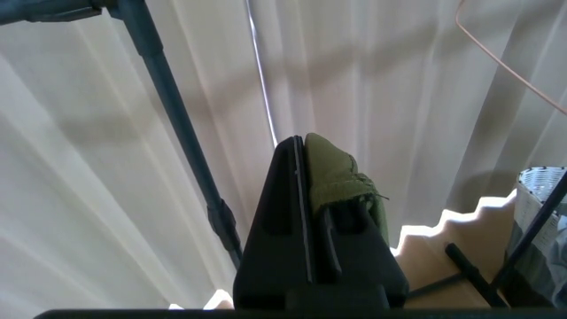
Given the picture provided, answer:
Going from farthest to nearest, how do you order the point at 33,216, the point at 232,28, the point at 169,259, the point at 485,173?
the point at 485,173
the point at 169,259
the point at 33,216
the point at 232,28

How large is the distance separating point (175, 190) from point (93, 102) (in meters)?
0.270

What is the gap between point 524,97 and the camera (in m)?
0.819

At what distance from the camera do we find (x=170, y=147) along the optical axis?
615 millimetres

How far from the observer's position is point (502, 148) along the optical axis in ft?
3.115

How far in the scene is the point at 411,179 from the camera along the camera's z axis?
0.926m

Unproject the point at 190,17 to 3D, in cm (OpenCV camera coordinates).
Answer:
(-15.6, -24.5, 50.3)

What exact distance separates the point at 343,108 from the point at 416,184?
47.2 cm

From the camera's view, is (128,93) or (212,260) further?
(212,260)

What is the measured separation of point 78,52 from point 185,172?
303 mm

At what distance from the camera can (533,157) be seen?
1.050 metres

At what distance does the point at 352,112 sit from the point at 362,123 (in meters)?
0.079

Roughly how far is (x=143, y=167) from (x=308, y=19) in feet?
1.562

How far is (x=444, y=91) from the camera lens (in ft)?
2.465

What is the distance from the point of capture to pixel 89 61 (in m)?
0.491

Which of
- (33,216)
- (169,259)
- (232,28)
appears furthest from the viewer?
(169,259)

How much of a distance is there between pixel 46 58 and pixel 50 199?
34.6 cm

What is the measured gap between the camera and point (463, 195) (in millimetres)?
1088

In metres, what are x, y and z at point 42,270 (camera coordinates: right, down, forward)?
(-0.636, 0.304, 0.763)

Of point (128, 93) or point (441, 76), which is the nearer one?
point (128, 93)

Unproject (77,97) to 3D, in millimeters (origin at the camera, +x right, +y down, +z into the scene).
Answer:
(-364, -108, 515)

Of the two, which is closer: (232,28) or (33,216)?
(232,28)

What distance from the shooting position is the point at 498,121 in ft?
2.852
